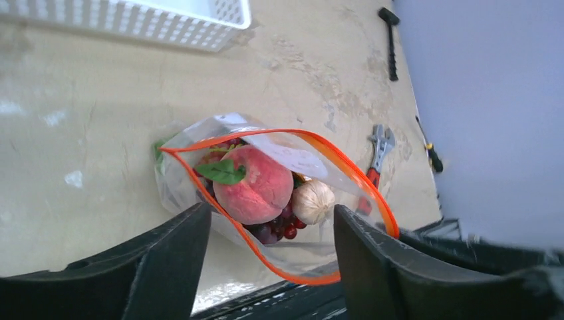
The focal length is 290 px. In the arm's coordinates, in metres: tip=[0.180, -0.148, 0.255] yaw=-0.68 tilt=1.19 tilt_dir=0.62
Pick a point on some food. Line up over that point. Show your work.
Food: pixel (312, 196)
Where the gripper would land: (159, 226)
Offset right in the picture ≈ 0.106 m
Offset up in the picture ≈ 0.028 m
Picture right, in the arm's axes = (cos(yaw), sin(yaw)) = (cos(-0.68), sin(-0.68)) = (0.778, -0.629)
Picture up, in the arm's axes = (-sin(yaw), cos(yaw)) = (0.629, 0.778)
Move = offset right * picture right + offset up * picture up = 0.106 * (0.778, -0.629) + 0.028 * (0.629, 0.778) = (0.100, -0.045) m
New position = tip + move = (0.180, -0.148) + (0.100, -0.045) = (0.280, -0.193) m
Length of the move = sqrt(0.100^2 + (-0.045)^2) = 0.110 m
Lined up already (within 0.02 m)? 0.110 >= 0.02, so no
